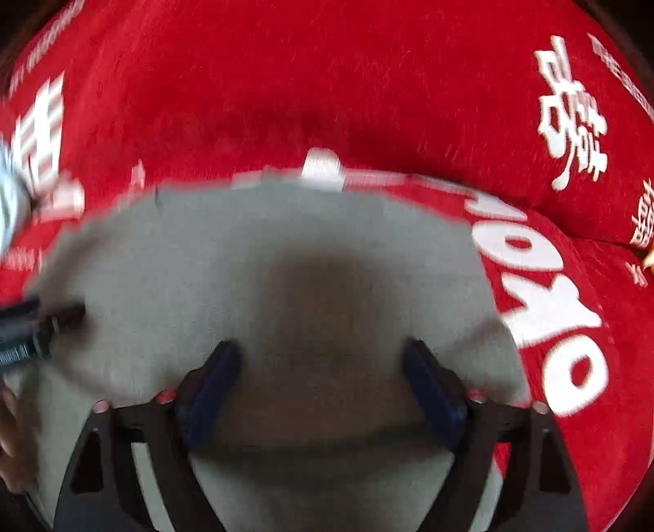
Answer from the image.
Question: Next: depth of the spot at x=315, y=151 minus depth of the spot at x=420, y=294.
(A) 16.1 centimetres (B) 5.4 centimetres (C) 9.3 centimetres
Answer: B

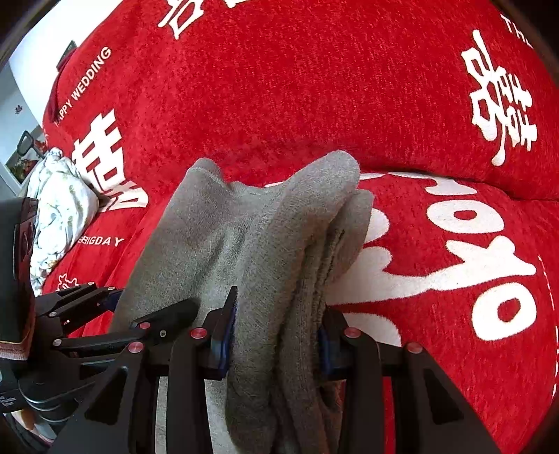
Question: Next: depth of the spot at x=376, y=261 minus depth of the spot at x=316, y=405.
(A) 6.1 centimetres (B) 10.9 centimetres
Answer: B

